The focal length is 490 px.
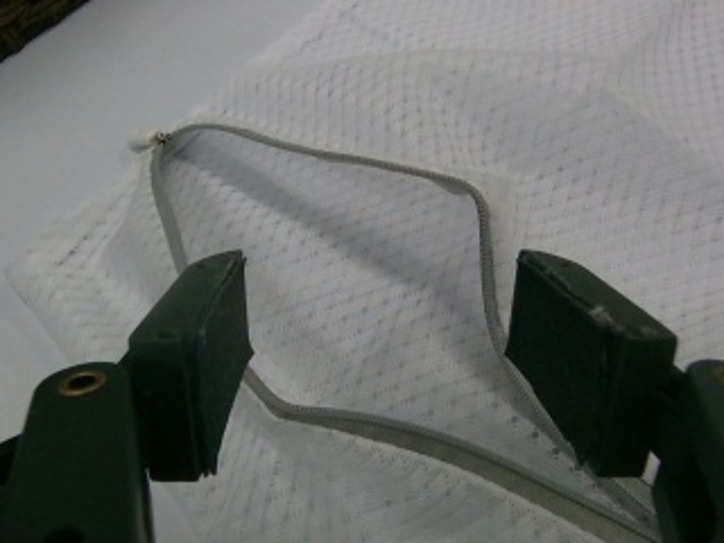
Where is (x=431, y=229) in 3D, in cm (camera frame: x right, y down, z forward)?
(2.5, -1.5, 17.8)

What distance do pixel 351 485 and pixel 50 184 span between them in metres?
0.185

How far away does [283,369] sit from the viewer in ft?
0.539

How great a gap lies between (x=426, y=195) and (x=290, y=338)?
7.2 centimetres

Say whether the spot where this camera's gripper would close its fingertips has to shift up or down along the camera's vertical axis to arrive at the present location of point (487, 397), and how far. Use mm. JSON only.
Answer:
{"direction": "down", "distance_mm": 32}

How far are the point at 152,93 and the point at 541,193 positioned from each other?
187mm

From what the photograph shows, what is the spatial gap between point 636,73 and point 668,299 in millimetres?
98

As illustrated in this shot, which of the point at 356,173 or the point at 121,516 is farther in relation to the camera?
the point at 356,173

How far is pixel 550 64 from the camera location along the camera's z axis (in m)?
0.193

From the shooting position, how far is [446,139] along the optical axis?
0.189 m

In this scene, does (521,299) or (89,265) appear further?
(89,265)

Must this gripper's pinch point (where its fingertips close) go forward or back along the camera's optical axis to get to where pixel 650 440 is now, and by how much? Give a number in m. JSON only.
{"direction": "back", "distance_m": 0.038}

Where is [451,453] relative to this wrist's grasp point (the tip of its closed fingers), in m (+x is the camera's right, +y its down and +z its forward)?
(0.019, 0.046, 0.030)

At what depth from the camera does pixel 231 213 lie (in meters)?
0.195

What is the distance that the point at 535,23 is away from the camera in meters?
0.231

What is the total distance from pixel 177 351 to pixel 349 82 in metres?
0.161

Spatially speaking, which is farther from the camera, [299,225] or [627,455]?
[299,225]

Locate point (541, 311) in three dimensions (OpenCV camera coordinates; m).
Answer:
(0.033, 0.007, 0.091)

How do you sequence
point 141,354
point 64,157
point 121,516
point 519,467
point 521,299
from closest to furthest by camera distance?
point 121,516 → point 141,354 → point 521,299 → point 519,467 → point 64,157

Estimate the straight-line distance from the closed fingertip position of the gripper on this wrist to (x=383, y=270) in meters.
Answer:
0.064

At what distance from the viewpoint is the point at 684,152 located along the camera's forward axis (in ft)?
0.595

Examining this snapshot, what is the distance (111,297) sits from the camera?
0.183 meters

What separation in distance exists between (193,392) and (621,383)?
0.206ft

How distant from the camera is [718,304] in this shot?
6.15 inches

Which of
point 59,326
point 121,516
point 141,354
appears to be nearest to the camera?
point 121,516

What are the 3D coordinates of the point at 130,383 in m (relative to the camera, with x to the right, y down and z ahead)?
(-0.032, 0.016, 0.067)

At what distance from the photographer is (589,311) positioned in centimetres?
7.8
